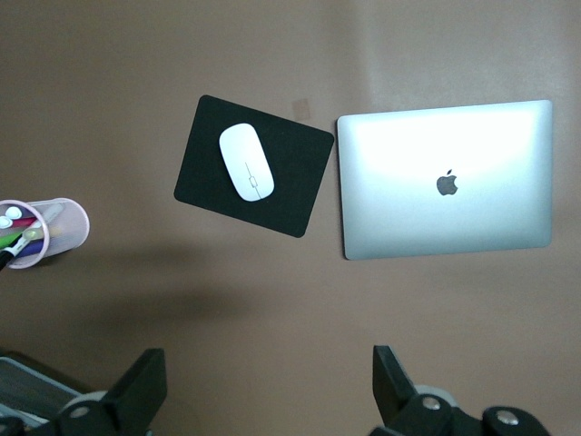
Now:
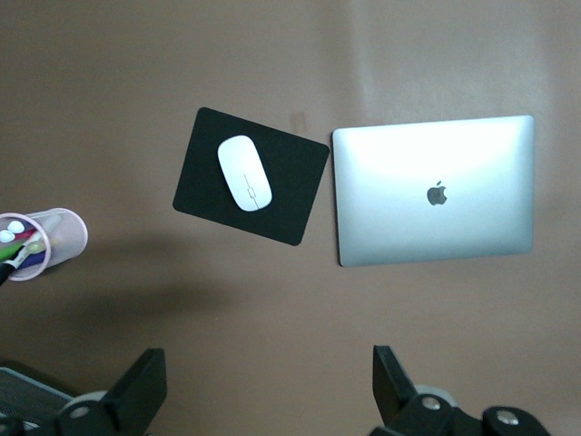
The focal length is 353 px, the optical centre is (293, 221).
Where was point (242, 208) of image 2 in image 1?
[244, 198]
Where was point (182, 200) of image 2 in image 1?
[183, 190]
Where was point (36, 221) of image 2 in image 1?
[36, 209]
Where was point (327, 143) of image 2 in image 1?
[331, 130]
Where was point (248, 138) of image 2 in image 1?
[250, 126]
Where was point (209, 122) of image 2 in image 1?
[211, 110]
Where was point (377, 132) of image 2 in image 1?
[383, 118]
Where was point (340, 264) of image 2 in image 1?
[345, 257]
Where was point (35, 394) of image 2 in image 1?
[36, 385]
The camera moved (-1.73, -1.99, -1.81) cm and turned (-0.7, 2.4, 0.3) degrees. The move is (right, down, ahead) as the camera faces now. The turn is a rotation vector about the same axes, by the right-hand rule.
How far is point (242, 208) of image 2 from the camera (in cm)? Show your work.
In image 1: (244, 198)
Lens distortion: small
With the camera's turn undone = (244, 198) rotated by (0.7, -2.4, -0.3) degrees = (229, 194)
Parallax in y = 194 − 208 = -14 px
Pixels from centre = 194 − 221 = -27 px
Depth = (focal length × move down − pixels from centre × move ahead) ÷ parallax = (353 × (-1.99) − (-27) × (-1.81)) ÷ (-14) = (-702.47 − 48.87) ÷ (-14) = -751.34 ÷ (-14) = 53.7 cm
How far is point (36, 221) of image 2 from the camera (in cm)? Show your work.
In image 1: (36, 209)
Lens distortion: small
With the camera's turn undone = (36, 209) rotated by (0.7, -2.4, -0.3) degrees = (12, 206)
Parallax in x = 12 − 36 = -24 px
Pixels from centre = 12 − 293 = -281 px
Depth = (focal length × move right − pixels from centre × move ahead) ÷ parallax = (353 × (-1.73) − (-281) × (-1.81)) ÷ (-24) = (-610.69 − 508.61) ÷ (-24) = -1119.3 ÷ (-24) = 46.6 cm
